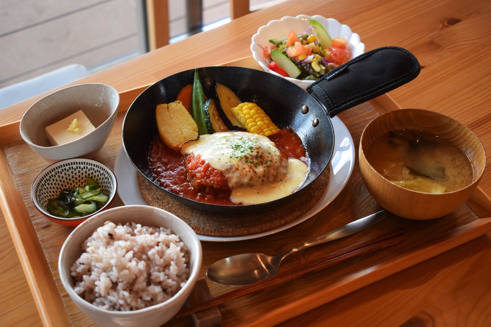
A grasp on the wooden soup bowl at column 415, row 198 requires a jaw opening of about 4.5 inches.
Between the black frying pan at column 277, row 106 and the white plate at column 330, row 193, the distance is 5.2 inches.
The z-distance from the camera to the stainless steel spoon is 22.8 inches.
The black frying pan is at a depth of 28.5 inches.
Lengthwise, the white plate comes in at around 9.1 inches.
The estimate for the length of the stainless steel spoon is 6.4 inches.
